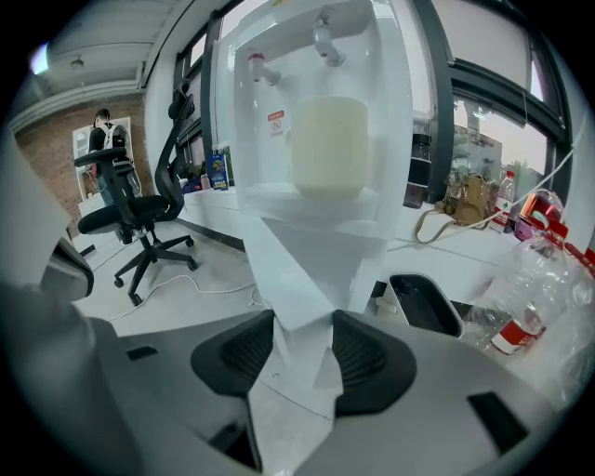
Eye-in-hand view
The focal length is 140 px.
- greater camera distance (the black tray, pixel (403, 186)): The black tray.
